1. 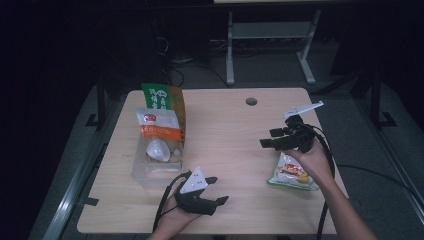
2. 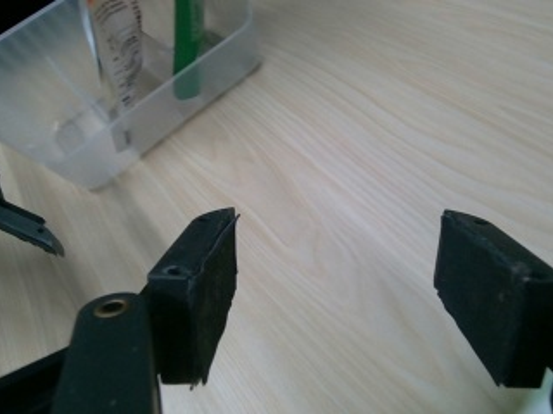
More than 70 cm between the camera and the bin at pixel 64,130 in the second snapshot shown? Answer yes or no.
No.
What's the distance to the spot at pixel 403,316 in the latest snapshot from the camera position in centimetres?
21.9 cm.
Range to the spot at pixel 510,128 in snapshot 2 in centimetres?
26.4 cm.
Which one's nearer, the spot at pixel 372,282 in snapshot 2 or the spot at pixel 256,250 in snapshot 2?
The spot at pixel 372,282 in snapshot 2.
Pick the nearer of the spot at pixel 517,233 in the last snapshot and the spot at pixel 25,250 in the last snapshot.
The spot at pixel 517,233 in the last snapshot.
